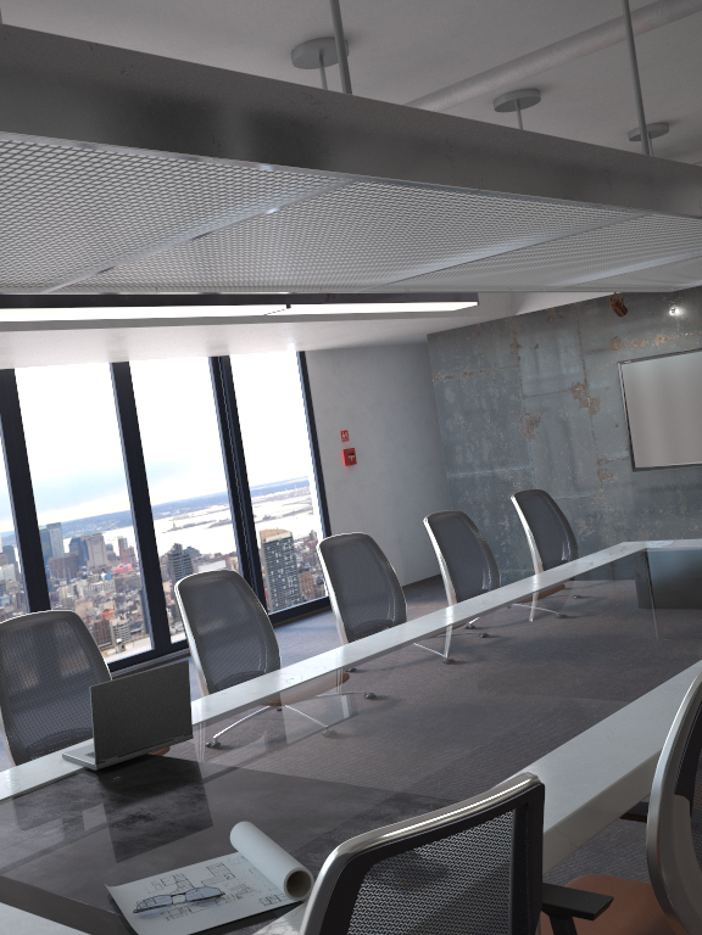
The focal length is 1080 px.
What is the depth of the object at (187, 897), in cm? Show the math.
Edges: (133, 911), (223, 891)
Actual size: about 19.5 cm
Size in the image = sqrt((223 - 133)^2 + (911 - 891)^2) = 92 px
Distance = focal length * actual size / size in the image = 1080 * 19.5 / 92 = 228.9 cm
